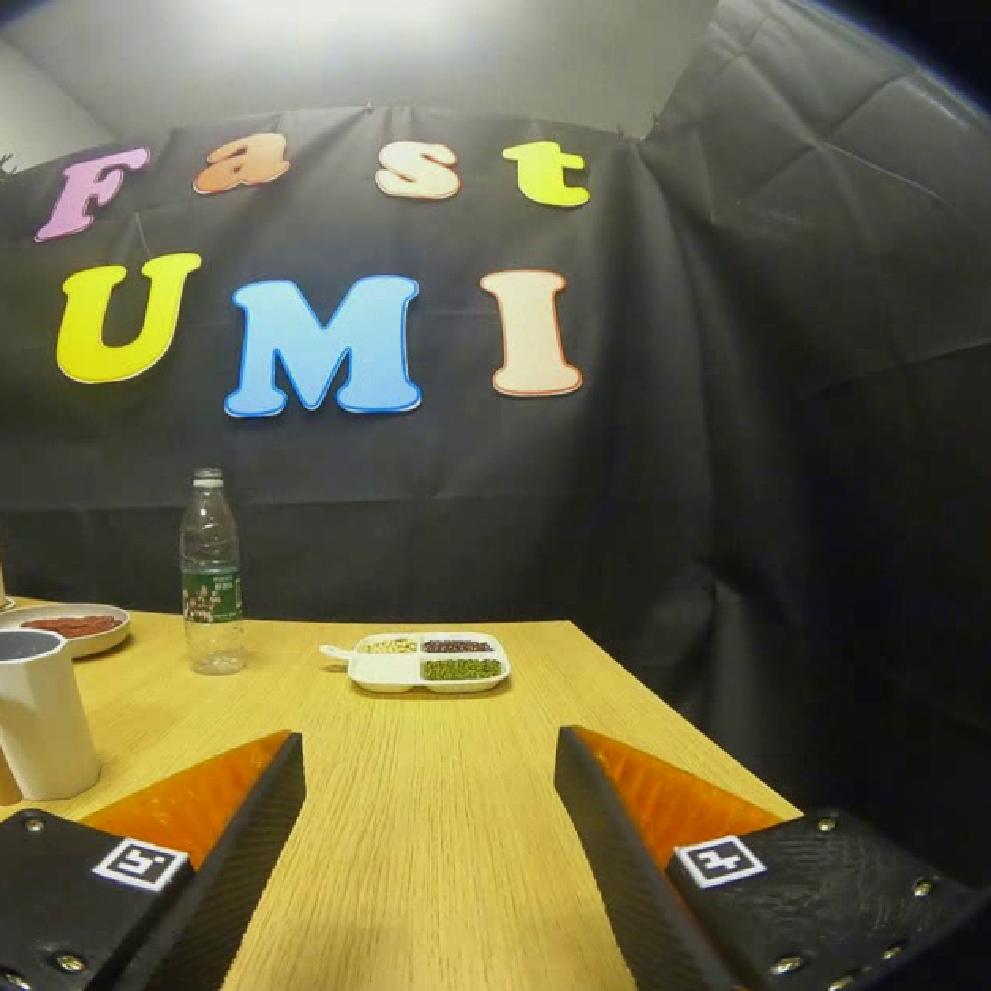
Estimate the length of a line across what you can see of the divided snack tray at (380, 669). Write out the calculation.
Physical size: about 16.1 cm
Opposite edges: (346, 662), (509, 662)
Size in the image = 509 - 346 = 163 px
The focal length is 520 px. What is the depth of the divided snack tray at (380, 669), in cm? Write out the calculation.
Distance = focal length * physical size / size in the image = 520 * 16.1 / 163 = 51.4 cm
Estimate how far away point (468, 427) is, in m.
0.860
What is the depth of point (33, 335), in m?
0.778
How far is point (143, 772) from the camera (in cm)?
25.4
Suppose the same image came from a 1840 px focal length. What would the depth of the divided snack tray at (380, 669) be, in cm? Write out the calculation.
Distance = focal length * physical size / size in the image = 1840 * 16.1 / 163 = 181.7 cm
